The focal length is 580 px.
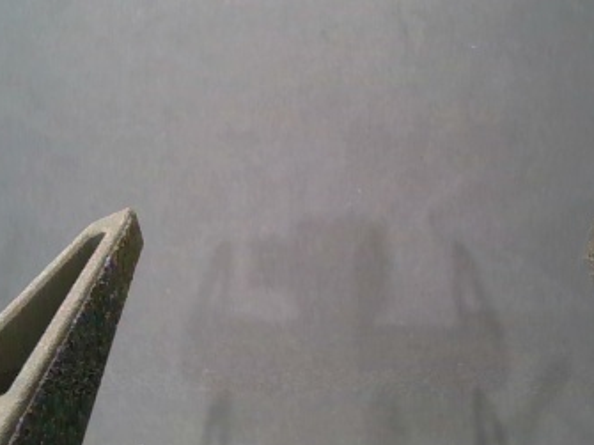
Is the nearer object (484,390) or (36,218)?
(484,390)

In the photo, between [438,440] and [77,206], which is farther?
[77,206]

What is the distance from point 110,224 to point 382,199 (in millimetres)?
174

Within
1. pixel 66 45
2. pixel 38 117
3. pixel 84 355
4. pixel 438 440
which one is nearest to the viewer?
pixel 84 355

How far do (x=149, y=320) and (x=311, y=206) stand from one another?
9.0 cm

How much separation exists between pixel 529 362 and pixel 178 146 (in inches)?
7.63

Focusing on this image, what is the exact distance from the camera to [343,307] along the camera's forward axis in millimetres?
250

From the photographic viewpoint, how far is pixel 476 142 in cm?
28.3

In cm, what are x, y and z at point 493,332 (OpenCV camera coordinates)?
(8.3, 4.7, 23.9)

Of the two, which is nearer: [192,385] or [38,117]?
[192,385]

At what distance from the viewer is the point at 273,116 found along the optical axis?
29.9cm

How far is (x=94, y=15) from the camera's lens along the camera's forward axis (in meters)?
0.341

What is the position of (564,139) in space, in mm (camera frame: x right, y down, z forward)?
(132, -41, 280)

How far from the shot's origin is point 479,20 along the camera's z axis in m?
0.318

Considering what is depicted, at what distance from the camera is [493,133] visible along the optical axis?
28.4 centimetres

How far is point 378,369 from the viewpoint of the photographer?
236 millimetres

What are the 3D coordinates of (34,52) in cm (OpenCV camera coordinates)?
(-14.7, -9.6, 33.1)

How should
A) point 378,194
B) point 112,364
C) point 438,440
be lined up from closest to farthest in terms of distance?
point 438,440 → point 112,364 → point 378,194

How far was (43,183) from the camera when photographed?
291 mm

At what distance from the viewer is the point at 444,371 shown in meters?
0.234

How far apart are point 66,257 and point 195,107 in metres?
0.212

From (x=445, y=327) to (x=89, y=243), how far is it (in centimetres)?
17.2

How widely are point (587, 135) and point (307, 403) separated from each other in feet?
0.615
